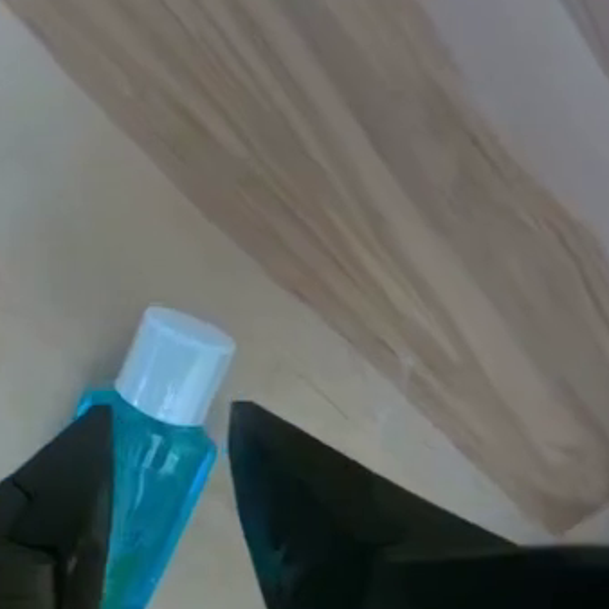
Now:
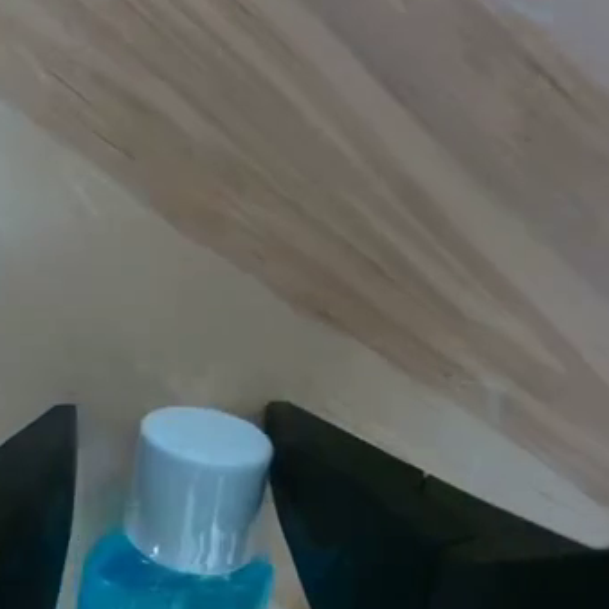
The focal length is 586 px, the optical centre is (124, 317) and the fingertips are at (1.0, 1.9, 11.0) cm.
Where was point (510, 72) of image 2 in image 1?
[456, 143]
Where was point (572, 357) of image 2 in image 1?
[465, 350]
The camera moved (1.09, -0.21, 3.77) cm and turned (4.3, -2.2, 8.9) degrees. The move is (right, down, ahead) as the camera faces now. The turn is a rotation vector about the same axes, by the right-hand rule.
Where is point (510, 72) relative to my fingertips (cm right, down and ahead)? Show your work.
In image 1: (456, 143)
Lens distortion: small
Without the rotation = (456, 143) rotated by (-4.3, 2.2, -8.9) degrees = (451, 136)
Parallax in y = 136 − 72 = 64 px
Pixels from centre = 136 − 317 = -181 px
Depth = (focal length × move down − pixels from centre × move ahead) ÷ parallax = (586 × (-0.21) − (-181) × 3.77) ÷ 64 = (-123.06 − (-682.37)) ÷ 64 = 559.31 ÷ 64 = 8.7 cm
Right of the camera = (x − centre x) × depth ÷ focal length = (510 − 124) × 8.7 ÷ 586 = 5.7 cm
Down from the camera = (y − centre y) × depth ÷ focal length = (72 − 317) × 8.7 ÷ 586 = -3.6 cm
From the fingertips = (right, down, depth) − fingertips = (5.7, -3.6, 8.7) − (1.0, 1.9, 11.0) = (4.7, -5.5, -2.3) cm
Between the fingers? no
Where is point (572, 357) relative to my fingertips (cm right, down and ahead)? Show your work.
In image 1: (465, 350)
Lens distortion: small
Without the rotation = (465, 350) rotated by (-4.3, 2.2, -8.9) degrees = (502, 339)
Parallax in x = 502 − 572 = -70 px
Pixels from centre = 502 − 124 = 378 px
Depth = (focal length × move right − pixels from centre × move ahead) ÷ parallax = (586 × 1.09 − 378 × 3.77) ÷ (-70) = (638.74 − 1425.06) ÷ (-70) = -786.32 ÷ (-70) = 11.2 cm
Right of the camera ≈ 8.7 cm
Down from the camera ≈ 0.8 cm
From the fingertips = (right, down, depth) − fingertips = (8.7, 0.8, 11.2) − (1.0, 1.9, 11.0) = (7.7, -1.1, 0.2) cm
Between the fingers? no
